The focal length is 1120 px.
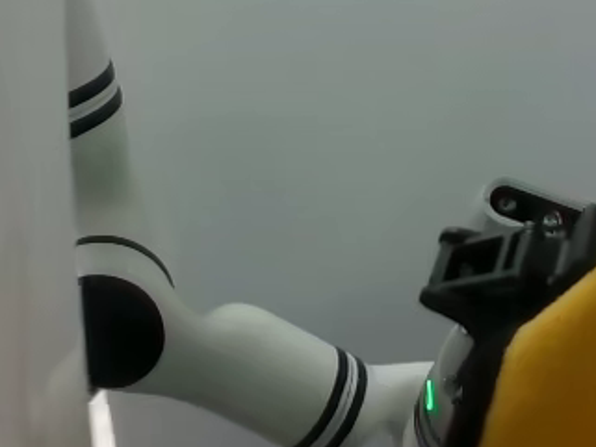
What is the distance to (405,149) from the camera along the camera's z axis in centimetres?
75.4

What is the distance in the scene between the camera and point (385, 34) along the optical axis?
0.740m

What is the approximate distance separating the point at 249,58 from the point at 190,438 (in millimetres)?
261

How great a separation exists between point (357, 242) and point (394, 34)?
142mm

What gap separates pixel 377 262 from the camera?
0.762 metres

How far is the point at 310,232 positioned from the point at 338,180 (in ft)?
0.130

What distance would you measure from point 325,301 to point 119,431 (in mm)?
164

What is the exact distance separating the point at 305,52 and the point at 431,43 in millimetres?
86

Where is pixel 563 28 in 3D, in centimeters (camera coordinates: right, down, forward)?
(18.1, -13.3, 75.4)

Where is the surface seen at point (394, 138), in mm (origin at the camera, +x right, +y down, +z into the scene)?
(65, -57, 752)

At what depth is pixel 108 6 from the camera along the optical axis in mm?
729

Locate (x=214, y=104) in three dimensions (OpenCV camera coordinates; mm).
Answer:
(-55, -78, 739)

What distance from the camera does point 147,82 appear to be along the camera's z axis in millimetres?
736

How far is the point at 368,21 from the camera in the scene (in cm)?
73.7

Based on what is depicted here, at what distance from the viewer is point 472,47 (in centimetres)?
74.9

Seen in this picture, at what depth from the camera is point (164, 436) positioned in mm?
776

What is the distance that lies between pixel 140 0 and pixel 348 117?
0.156 metres

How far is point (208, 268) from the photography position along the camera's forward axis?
75.4 cm
